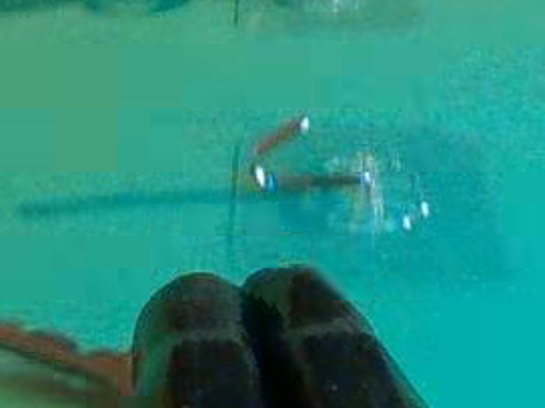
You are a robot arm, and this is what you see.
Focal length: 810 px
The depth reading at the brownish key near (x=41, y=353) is 14.6 cm.
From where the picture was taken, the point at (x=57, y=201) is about 18.2 cm away.
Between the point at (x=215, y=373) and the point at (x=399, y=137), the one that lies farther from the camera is the point at (x=399, y=137).
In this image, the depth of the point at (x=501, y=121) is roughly 20.4 cm.
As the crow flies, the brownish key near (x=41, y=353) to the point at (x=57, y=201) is 4.6 cm.
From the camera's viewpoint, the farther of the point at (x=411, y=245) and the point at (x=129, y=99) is the point at (x=129, y=99).
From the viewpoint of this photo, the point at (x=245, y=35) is 24.1 cm away.
